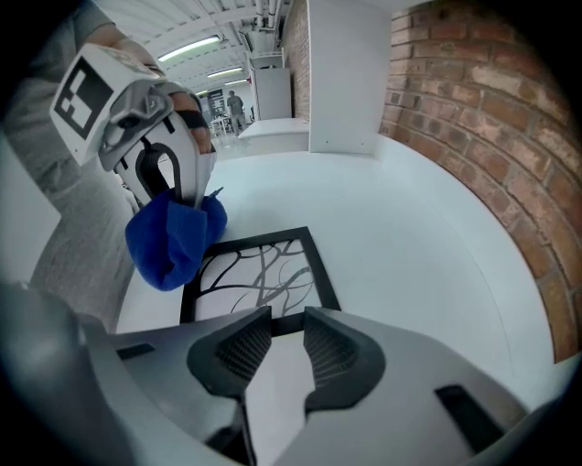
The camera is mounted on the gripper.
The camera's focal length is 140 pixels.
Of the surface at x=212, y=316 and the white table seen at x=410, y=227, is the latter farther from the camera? yep
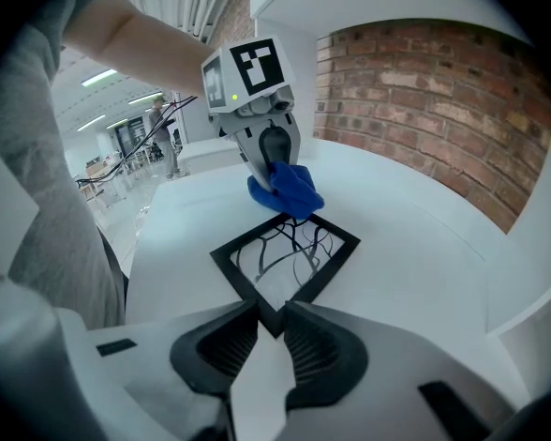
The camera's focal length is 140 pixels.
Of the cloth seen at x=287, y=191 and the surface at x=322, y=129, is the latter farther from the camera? yep
